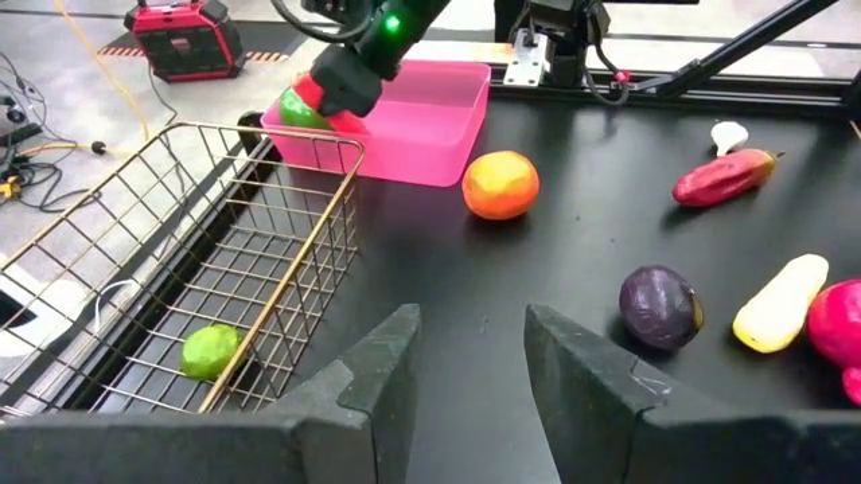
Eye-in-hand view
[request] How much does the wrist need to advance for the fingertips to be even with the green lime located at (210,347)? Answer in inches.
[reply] 8.1 inches
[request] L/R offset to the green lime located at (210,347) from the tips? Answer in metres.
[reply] 0.193 metres to the left
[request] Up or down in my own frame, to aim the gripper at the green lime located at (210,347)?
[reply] down
